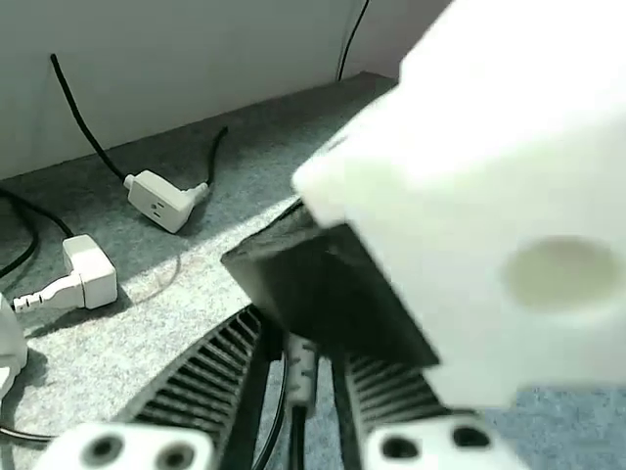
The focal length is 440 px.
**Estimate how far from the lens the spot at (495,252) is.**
I'd estimate 2.4 inches.

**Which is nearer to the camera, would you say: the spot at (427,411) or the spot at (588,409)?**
The spot at (427,411).

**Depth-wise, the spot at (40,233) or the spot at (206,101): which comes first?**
I'd say the spot at (40,233).

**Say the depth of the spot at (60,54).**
I'd estimate 15.0 inches.

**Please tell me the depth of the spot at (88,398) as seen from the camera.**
The depth is 10.8 inches.

